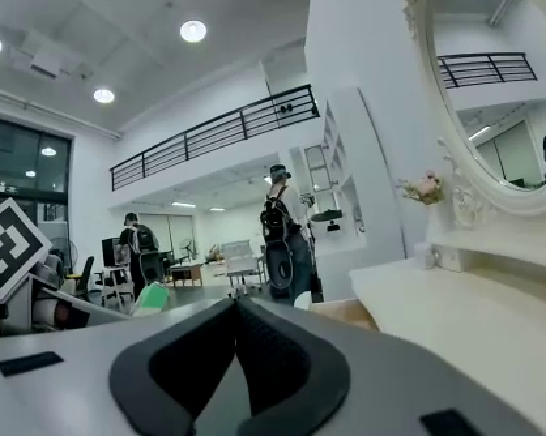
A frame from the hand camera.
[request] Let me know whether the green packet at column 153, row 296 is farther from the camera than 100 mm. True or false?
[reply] true
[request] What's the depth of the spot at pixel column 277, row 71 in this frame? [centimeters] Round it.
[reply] approx. 395 cm
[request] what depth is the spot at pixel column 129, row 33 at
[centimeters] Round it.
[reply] approx. 233 cm
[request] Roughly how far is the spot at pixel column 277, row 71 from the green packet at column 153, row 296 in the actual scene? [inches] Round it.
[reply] approx. 203 in
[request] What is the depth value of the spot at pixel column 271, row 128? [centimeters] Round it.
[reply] approx. 371 cm
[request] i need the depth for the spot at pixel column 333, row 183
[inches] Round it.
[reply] approx. 89 in
